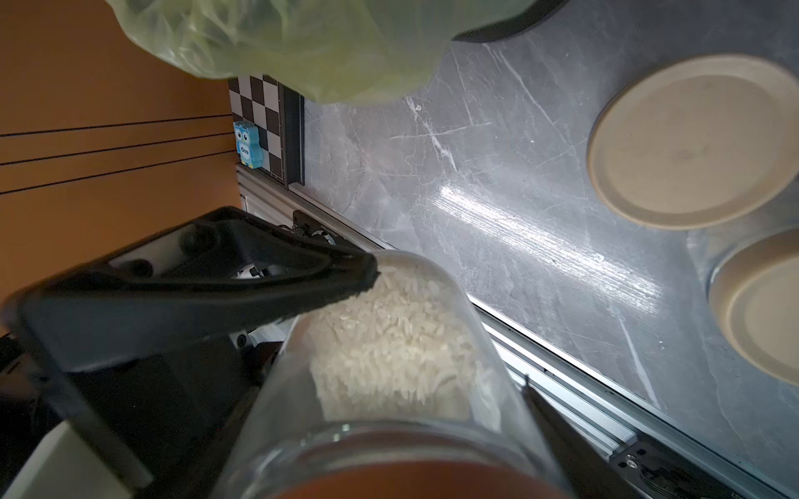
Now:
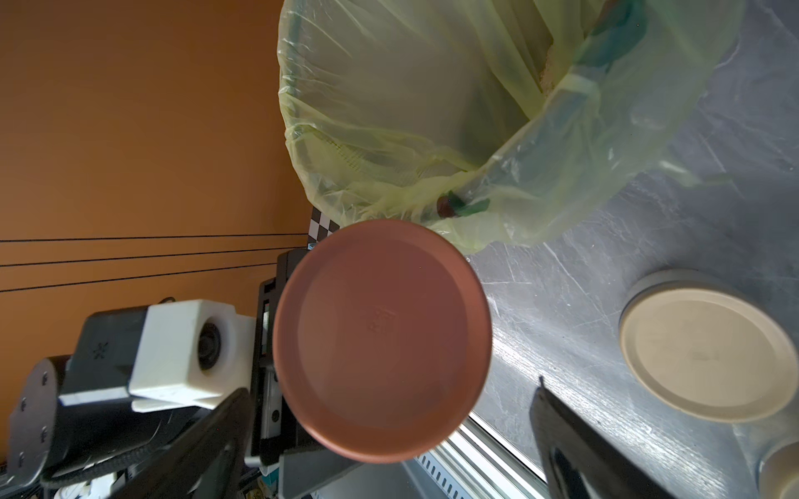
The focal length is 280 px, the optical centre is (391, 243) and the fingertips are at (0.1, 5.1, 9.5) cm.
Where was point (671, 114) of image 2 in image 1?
out of view
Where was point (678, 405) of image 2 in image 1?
[645, 220]
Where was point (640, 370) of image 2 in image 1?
[608, 190]
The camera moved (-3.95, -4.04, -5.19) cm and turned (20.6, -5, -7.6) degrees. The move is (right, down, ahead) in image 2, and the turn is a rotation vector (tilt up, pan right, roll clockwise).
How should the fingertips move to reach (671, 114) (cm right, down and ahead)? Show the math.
Match in image 1: out of view, so can't triangulate
Estimated depth ≈ 11.1 cm
Right of the camera ≈ 11.2 cm
Down from the camera ≈ -4.8 cm
Offset = (right, down, depth) − fingertips = (11.2, -4.8, 11.1) − (0.1, 5.1, 9.5) = (11.1, -9.9, 1.6) cm
Between the fingers? no
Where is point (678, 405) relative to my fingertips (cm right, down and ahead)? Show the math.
Match in image 1: (645, 220)
Lens distortion: small, but non-square pixels can throw off triangulation
Estimated depth ≈ 19.1 cm
Right of the camera ≈ 19.7 cm
Down from the camera ≈ 10.3 cm
Offset = (right, down, depth) − fingertips = (19.7, 10.3, 19.1) − (0.1, 5.1, 9.5) = (19.6, 5.2, 9.6) cm
Between the fingers? no
